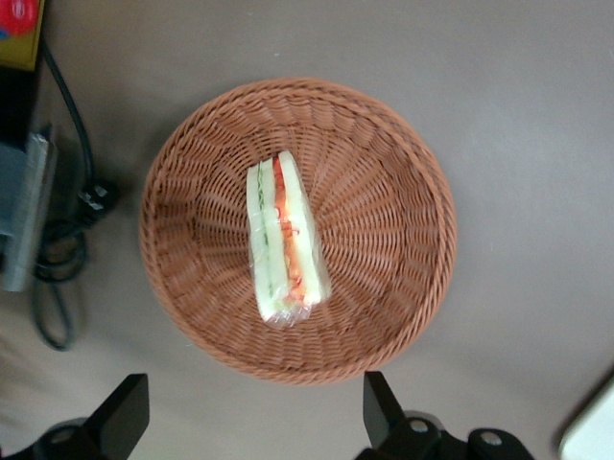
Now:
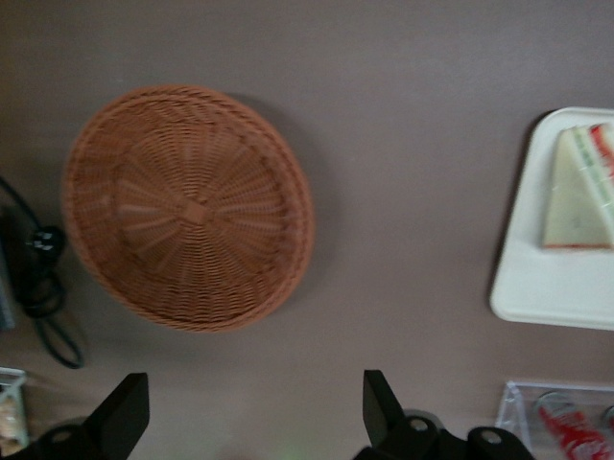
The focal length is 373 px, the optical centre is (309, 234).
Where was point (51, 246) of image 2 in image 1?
[101, 207]
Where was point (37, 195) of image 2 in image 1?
[109, 139]
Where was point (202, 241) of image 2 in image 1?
hidden
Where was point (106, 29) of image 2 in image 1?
out of view
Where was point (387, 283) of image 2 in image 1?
[462, 386]
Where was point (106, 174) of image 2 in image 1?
[213, 154]
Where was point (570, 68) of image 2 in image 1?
out of view
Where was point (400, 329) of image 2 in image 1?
hidden
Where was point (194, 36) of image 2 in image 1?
[387, 44]
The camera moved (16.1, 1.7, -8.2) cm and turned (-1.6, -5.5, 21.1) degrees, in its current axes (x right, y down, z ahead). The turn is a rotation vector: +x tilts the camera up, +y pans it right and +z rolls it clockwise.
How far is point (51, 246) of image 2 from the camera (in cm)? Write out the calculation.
Match in image 1: (101, 207)
Lens distortion: small
Without the rotation = (101, 207) rotated by (1.6, 5.5, -21.1) degrees = (147, 265)
Parallax in x = 147 - 51 = 96 px
Pixels from centre = 147 - 309 = -162 px
Depth = (focal length * move right - pixels from centre * move ahead) / parallax = (373 * 16.1 - (-162) * (-8.2)) / 96 = (6005.3 - 1328.4) / 96 = 4676.9 / 96 = 48.7 cm
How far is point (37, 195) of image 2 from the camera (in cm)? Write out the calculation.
Match in image 1: (109, 139)
Lens distortion: small
Without the rotation = (109, 139) rotated by (1.6, 5.5, -21.1) degrees = (130, 202)
Parallax in x = 130 - 37 = 93 px
Pixels from centre = 130 - 309 = -179 px
Depth = (focal length * move right - pixels from centre * move ahead) / parallax = (373 * 16.1 - (-179) * (-8.2)) / 93 = (6005.3 - 1467.8) / 93 = 4537.5 / 93 = 48.8 cm
